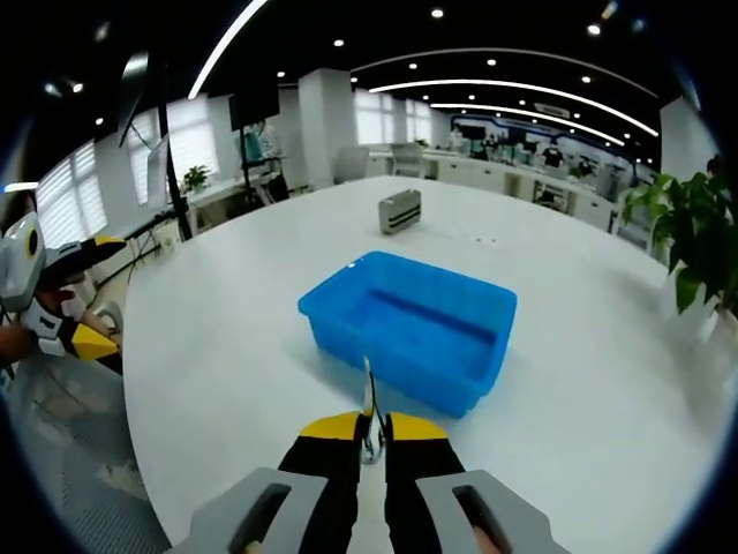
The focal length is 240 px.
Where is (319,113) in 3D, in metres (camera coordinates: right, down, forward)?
(-0.822, -2.859, 3.027)

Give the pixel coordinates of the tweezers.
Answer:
[367,394]

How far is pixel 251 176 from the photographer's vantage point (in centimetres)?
186.6

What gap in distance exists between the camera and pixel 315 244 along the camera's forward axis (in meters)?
0.436

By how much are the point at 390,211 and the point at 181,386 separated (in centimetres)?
41.1

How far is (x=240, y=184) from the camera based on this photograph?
1.664m

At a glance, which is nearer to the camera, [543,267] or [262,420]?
[262,420]

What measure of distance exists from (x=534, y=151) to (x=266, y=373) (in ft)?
17.800

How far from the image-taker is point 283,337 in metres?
0.243

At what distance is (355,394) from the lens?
0.615ft

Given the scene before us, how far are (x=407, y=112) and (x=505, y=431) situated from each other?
6221 mm

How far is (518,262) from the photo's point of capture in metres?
0.354

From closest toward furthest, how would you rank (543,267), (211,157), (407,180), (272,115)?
(543,267) < (407,180) < (272,115) < (211,157)

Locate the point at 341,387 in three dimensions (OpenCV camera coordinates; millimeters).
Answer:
(-25, 77, 194)

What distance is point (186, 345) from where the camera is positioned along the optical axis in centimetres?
22.9

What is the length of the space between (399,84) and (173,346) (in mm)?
5534

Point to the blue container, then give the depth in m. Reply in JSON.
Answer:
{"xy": [386, 358], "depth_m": 0.168}

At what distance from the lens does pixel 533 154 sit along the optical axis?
134.56 inches

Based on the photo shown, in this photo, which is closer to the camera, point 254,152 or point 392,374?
point 392,374
